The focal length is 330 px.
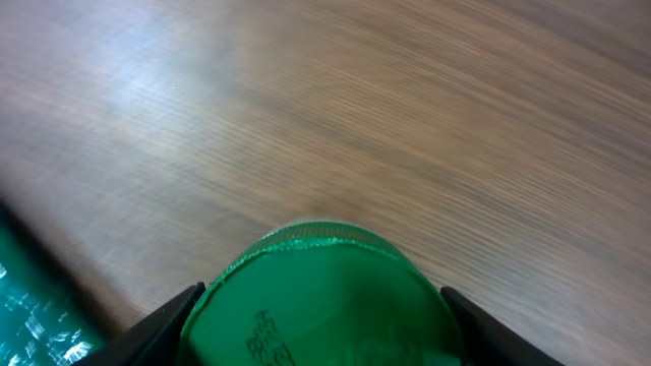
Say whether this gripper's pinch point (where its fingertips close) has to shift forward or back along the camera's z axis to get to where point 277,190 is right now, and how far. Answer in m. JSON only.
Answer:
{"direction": "forward", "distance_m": 0.073}

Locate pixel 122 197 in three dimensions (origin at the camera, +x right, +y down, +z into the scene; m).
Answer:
(-0.099, 0.008, 0.162)

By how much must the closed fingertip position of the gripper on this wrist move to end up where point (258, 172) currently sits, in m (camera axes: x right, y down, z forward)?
(-0.032, -0.040, 0.073)

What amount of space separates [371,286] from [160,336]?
4.6cm

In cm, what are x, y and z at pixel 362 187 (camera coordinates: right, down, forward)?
(2.1, 0.3, 17.1)

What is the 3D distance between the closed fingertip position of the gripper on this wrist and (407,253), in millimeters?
88

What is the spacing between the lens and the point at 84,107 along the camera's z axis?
0.164 m

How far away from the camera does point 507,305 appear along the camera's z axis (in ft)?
0.567

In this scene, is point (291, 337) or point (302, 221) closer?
point (291, 337)

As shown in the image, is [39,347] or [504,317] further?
[504,317]

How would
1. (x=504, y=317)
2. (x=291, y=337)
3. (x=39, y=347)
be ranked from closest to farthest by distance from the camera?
(x=291, y=337) < (x=39, y=347) < (x=504, y=317)

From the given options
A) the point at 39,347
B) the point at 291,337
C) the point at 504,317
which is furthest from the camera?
the point at 504,317

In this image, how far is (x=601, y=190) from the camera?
0.180 meters

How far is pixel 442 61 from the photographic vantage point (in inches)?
6.99

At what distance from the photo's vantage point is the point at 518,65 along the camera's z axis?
0.592 feet

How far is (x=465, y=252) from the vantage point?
0.173 metres

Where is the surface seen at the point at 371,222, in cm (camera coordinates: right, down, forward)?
(2.5, 2.1, 17.0)

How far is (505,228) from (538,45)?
10.4 centimetres

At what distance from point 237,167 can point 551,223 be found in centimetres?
17.0

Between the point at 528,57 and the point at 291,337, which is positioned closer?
the point at 291,337

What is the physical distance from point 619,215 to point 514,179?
0.064 m

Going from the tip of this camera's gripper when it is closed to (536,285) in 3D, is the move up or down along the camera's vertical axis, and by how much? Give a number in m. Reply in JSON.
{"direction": "down", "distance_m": 0.020}

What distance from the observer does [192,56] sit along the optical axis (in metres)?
0.169

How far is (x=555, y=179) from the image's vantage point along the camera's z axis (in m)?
0.178

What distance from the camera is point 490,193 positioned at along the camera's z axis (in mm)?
175

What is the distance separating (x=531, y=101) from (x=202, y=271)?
19.6cm

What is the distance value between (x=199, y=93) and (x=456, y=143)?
0.447ft
